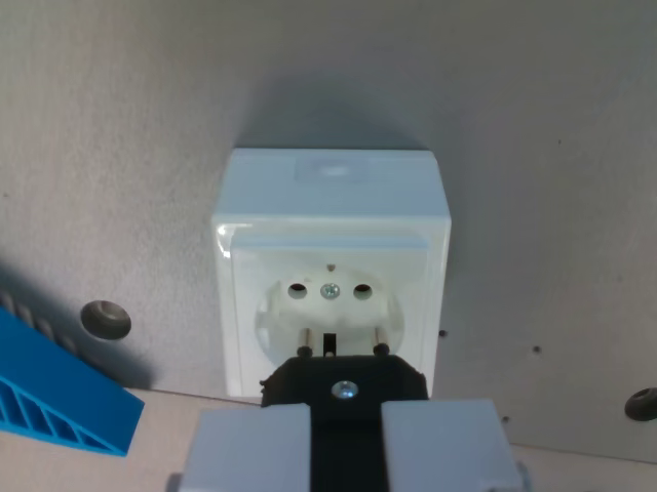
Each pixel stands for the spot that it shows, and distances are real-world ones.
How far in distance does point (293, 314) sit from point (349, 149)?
0.182 ft

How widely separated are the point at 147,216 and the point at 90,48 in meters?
0.052

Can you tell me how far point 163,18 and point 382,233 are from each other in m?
0.085

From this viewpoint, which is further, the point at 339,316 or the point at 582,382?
the point at 582,382

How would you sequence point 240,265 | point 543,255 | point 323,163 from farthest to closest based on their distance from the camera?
point 543,255
point 323,163
point 240,265

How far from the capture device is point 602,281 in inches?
8.25

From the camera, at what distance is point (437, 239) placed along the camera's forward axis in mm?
150

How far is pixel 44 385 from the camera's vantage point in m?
0.200

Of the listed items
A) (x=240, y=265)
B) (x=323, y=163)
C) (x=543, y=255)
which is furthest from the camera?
(x=543, y=255)

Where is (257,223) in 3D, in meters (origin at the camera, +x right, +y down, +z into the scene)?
(-0.018, -0.007, 0.147)

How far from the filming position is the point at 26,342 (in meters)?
0.206

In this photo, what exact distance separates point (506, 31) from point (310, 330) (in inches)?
3.85

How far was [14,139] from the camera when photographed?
0.612ft

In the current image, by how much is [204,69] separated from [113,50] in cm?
2.5

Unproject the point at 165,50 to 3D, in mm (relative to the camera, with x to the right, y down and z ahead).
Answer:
(-46, -56, 174)

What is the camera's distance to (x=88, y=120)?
184 millimetres

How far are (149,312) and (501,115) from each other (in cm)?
13.3

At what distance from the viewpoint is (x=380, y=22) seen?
0.170m

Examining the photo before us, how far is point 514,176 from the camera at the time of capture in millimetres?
192

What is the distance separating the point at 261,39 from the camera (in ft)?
0.565

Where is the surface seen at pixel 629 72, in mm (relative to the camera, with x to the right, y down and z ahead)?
(84, -51, 176)

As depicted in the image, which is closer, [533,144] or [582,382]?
[533,144]

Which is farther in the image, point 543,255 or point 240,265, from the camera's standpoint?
point 543,255
